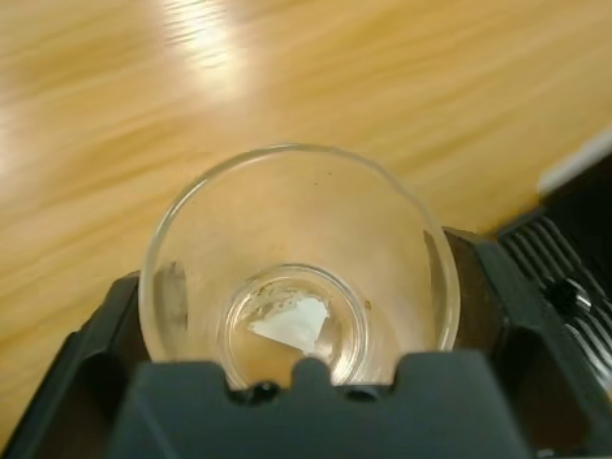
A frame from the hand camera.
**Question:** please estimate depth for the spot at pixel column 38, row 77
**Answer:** 19.7 cm.

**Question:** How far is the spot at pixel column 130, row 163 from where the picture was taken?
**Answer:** 18.7 cm.

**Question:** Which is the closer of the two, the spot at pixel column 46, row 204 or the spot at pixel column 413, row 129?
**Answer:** The spot at pixel column 46, row 204.

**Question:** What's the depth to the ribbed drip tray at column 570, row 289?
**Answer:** 17.0 cm.

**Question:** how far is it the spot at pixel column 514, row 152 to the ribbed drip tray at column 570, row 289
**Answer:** 9.3 cm.

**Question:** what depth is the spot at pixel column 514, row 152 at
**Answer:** 23.1 cm.

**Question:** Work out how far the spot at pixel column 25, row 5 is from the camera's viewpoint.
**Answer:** 21.3 cm.

